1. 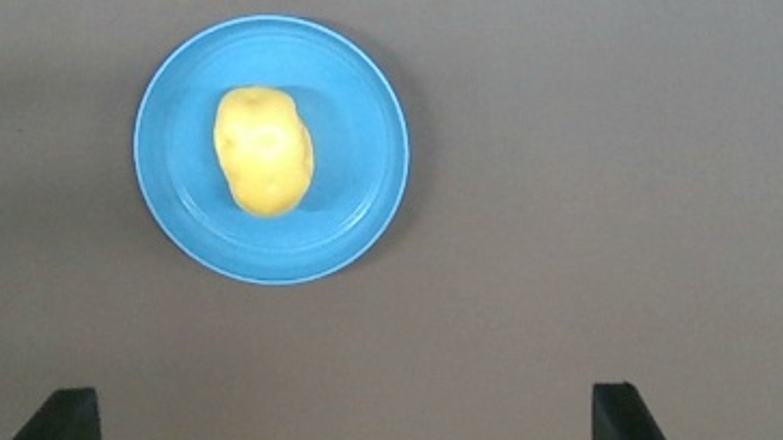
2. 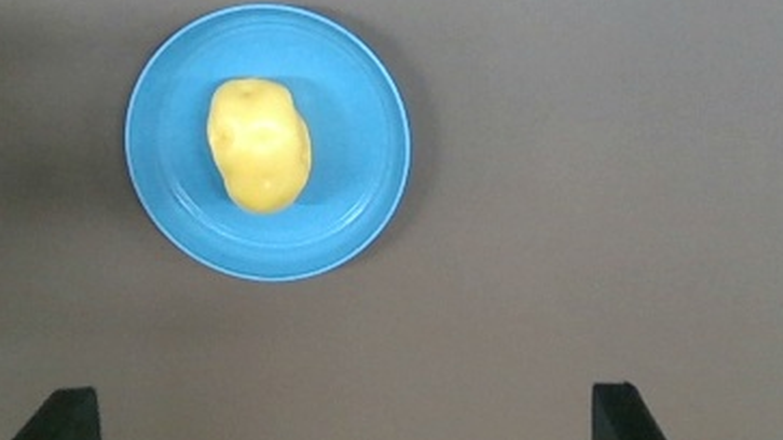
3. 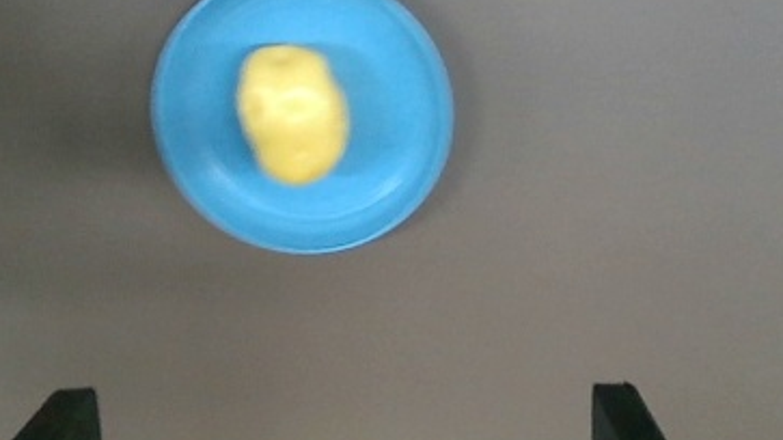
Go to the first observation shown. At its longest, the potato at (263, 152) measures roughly 9.1 centimetres.
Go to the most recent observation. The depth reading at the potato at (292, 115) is 51.8 centimetres.
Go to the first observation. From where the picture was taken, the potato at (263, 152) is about 56.1 centimetres away.
